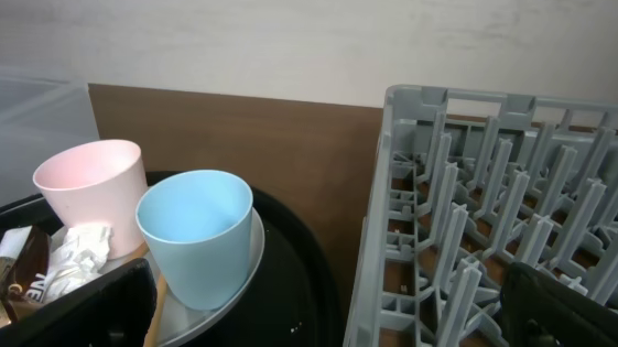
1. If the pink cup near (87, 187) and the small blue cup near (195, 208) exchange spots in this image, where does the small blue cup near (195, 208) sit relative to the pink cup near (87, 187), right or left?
Left.
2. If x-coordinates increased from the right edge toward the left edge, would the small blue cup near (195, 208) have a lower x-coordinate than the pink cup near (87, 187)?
Yes.
